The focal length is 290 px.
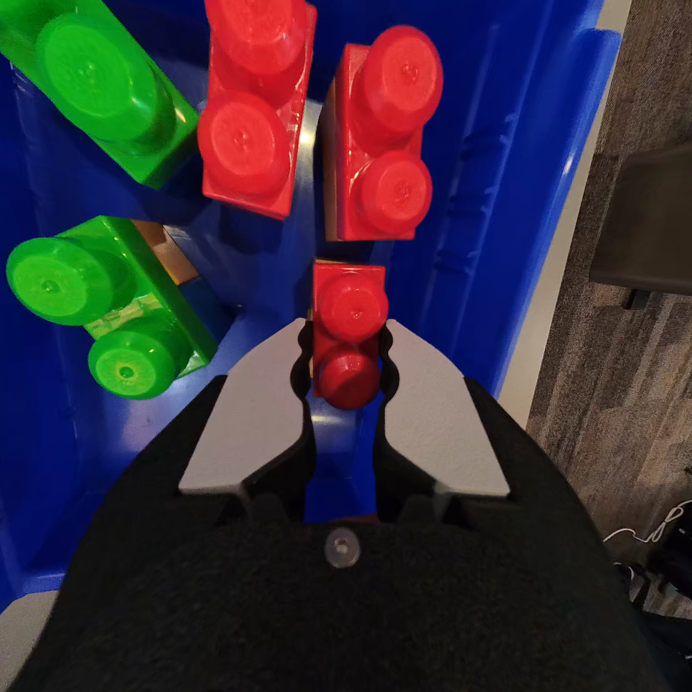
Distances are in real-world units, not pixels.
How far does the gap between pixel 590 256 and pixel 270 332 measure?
1.325 metres

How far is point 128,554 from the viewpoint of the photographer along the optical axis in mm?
51

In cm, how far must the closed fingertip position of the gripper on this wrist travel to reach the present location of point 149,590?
11.4

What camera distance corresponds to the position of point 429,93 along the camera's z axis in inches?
3.63

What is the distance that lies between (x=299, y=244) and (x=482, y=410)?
0.136 meters

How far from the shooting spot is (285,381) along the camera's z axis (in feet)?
0.299

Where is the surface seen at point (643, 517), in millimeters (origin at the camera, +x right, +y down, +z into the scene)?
(1785, 1027, 1743)

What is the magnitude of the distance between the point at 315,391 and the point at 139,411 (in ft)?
0.414

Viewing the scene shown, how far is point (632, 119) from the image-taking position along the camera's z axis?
91.7 centimetres

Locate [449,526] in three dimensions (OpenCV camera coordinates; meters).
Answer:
(0.019, 0.032, 0.052)

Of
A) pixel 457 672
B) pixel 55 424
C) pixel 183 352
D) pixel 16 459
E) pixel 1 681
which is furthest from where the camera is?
pixel 1 681

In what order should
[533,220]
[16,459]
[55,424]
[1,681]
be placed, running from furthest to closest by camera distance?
[1,681]
[55,424]
[16,459]
[533,220]

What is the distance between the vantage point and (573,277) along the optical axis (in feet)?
3.532

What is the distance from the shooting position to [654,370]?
134.0cm

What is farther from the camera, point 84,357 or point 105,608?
point 84,357

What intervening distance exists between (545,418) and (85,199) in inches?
62.62

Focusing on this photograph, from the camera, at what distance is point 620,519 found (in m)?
1.697

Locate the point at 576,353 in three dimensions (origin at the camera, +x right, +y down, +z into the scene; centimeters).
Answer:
(95.8, 3.1, 120.5)

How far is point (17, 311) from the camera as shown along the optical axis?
132 millimetres

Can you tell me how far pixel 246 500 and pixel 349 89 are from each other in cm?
13.4

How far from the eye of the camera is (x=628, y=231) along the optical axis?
971 mm

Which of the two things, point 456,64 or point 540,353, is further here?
point 540,353

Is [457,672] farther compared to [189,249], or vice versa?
[189,249]

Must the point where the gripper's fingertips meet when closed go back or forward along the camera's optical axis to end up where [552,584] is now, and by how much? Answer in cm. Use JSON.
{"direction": "back", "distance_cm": 9.5}

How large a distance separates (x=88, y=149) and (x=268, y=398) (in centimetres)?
15.6

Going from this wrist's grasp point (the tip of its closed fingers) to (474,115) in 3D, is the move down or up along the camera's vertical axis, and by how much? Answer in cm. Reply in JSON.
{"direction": "up", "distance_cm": 8.6}

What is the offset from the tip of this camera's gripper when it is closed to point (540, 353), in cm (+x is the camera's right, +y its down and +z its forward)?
(16.1, 1.6, 9.6)
